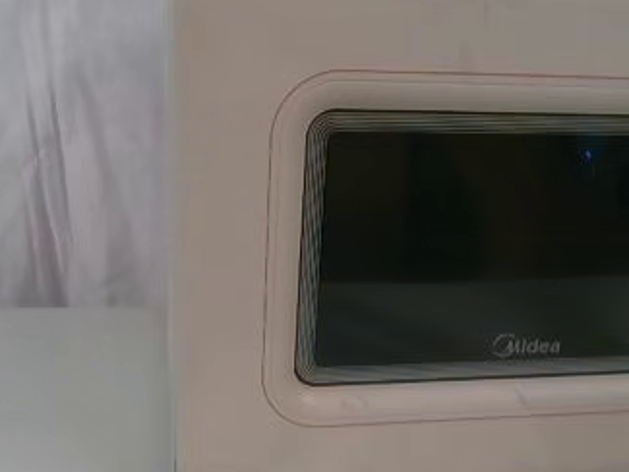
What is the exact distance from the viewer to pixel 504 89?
0.32 metres

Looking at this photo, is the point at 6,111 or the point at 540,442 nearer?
the point at 540,442

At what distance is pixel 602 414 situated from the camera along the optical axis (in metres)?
0.39

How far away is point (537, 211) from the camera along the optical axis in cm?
35.2

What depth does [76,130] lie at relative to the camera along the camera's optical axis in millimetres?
658

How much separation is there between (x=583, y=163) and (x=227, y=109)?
0.526 ft

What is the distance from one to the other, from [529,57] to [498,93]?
0.060 ft

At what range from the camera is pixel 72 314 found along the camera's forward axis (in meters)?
0.61

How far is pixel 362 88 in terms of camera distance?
0.31m

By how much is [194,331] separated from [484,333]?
0.14m

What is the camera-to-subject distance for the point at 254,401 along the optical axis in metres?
0.34

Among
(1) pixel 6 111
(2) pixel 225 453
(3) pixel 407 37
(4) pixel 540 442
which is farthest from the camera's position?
(1) pixel 6 111

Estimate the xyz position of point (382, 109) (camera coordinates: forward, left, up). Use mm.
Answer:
(316, -27, 50)

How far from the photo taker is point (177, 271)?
31.8 cm

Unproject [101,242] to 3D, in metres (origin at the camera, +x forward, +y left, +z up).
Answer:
(0.690, 0.193, -0.006)

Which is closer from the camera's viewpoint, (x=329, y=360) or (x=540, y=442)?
(x=329, y=360)

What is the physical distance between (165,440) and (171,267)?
0.16 m

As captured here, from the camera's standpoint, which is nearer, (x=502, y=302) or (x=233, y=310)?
(x=233, y=310)

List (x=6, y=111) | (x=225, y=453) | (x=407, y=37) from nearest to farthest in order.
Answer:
(x=407, y=37) < (x=225, y=453) < (x=6, y=111)

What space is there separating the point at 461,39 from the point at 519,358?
0.16 m

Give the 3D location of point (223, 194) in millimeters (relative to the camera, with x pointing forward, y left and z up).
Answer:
(311, 37, 16)

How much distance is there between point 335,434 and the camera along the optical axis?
1.178 feet

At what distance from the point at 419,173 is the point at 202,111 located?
9.6 centimetres
